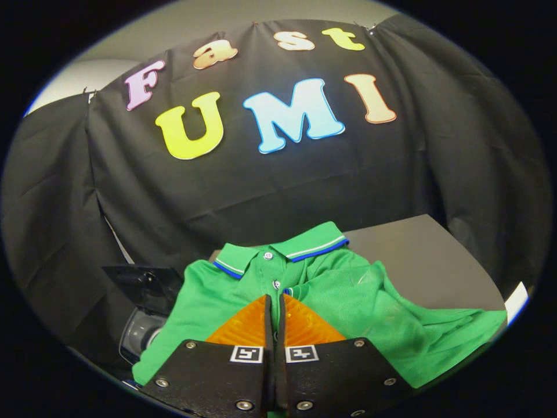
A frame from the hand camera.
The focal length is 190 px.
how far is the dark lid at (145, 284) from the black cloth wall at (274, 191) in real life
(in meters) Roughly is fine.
around 0.60 m
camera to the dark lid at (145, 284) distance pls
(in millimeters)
around 333 mm
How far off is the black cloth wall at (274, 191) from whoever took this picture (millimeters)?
around 775 mm
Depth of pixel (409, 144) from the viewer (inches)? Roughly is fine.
around 24 in
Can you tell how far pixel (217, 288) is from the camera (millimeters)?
around 203 mm
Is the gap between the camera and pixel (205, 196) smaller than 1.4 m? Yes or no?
yes
